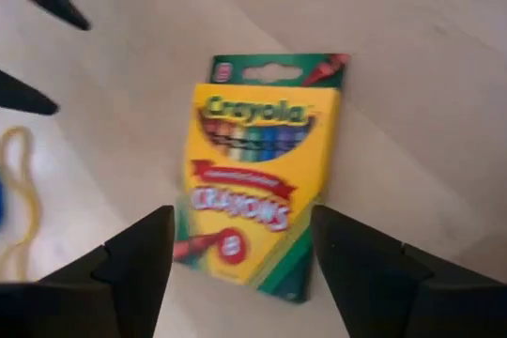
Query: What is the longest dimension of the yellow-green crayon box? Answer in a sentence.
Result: At its longest, the yellow-green crayon box measures roughly 11.5 centimetres.
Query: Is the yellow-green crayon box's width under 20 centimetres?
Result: Yes.
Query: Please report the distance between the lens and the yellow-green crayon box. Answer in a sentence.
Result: Relative to the camera, the yellow-green crayon box sits at a depth of 14.5 centimetres.
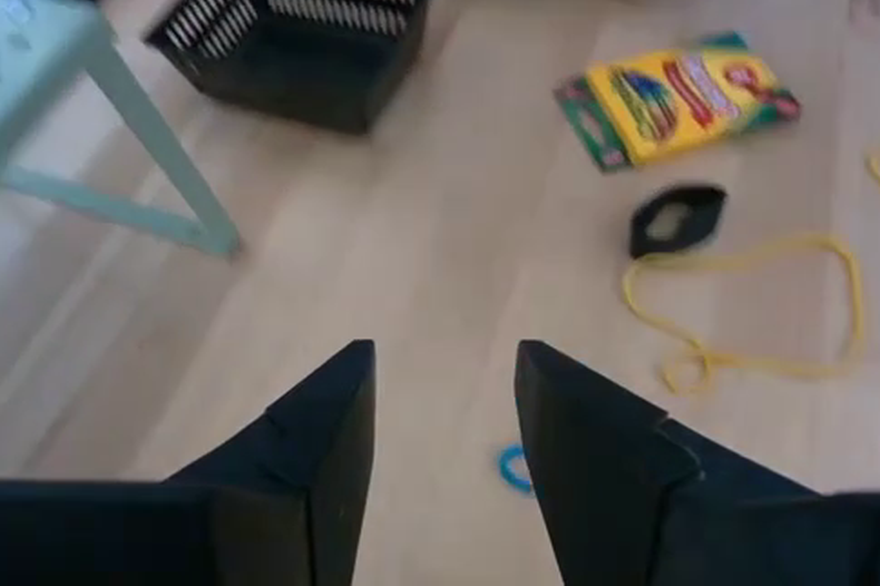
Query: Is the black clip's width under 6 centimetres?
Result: Yes.
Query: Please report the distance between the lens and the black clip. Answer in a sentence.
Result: Relative to the camera, the black clip sits at a depth of 29.2 centimetres.
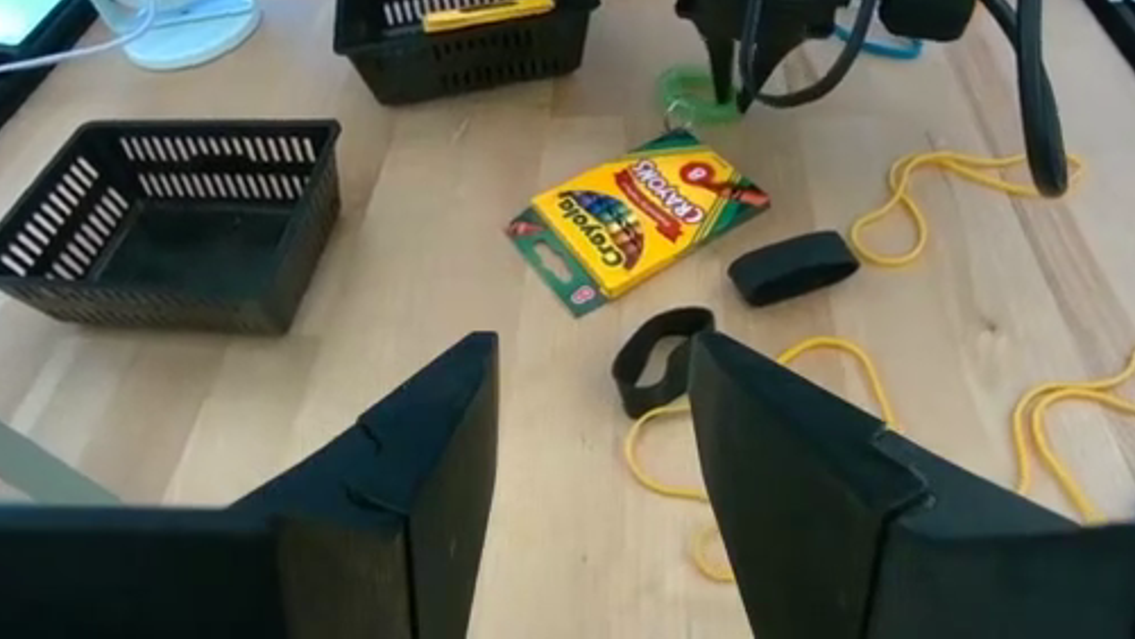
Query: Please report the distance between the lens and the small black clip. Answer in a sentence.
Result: Relative to the camera, the small black clip sits at a depth of 32.5 centimetres.
